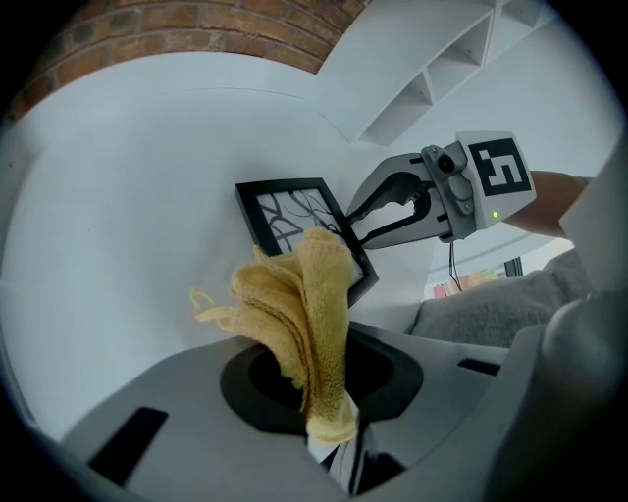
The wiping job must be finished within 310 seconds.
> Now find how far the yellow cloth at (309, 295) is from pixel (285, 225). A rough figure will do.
About 0.08 meters.
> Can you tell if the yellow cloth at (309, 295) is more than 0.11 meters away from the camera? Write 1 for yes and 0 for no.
0
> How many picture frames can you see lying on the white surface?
Just one
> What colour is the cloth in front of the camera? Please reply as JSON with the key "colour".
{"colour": "yellow"}
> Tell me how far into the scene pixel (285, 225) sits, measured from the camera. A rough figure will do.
About 0.13 meters.
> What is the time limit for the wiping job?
310 seconds
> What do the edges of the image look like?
The corners are dark and the view is curved, as with a wide fisheye lens.
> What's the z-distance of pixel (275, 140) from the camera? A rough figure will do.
About 0.19 meters.
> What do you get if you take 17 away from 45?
28
